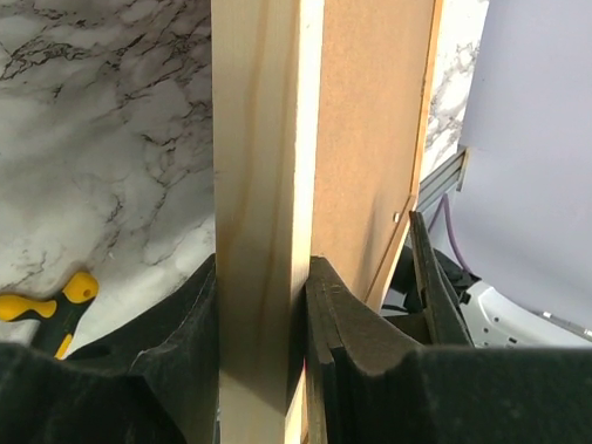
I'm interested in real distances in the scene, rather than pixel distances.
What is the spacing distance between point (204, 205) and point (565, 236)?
0.68 m

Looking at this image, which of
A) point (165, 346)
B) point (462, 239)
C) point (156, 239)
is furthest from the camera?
point (462, 239)

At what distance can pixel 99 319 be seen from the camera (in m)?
0.31

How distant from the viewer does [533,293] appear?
0.88 m

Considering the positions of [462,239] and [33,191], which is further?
[462,239]

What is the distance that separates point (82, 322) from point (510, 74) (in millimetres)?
685

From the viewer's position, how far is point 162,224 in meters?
0.32

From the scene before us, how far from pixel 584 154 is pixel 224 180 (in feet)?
2.45

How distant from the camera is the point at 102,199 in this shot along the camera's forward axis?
0.909 ft

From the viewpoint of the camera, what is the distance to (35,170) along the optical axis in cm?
23.8

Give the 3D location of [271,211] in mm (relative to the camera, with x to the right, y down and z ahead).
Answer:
(-6, -3, 108)

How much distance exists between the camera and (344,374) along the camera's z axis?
64 millimetres

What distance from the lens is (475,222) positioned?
0.88m

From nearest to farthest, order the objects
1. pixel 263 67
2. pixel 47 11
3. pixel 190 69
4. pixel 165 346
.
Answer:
1. pixel 165 346
2. pixel 263 67
3. pixel 47 11
4. pixel 190 69

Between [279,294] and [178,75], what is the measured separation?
214 mm

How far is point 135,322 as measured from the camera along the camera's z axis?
0.292 ft

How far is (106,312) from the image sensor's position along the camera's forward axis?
1.035ft

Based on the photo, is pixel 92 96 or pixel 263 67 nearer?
pixel 263 67

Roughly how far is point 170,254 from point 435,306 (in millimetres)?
193

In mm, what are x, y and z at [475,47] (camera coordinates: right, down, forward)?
(265, -259, 671)

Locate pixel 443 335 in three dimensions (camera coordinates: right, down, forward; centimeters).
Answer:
(8.1, 6.2, 25.3)

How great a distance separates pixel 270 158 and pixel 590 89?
71.1 centimetres

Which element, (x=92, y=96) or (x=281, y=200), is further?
(x=92, y=96)
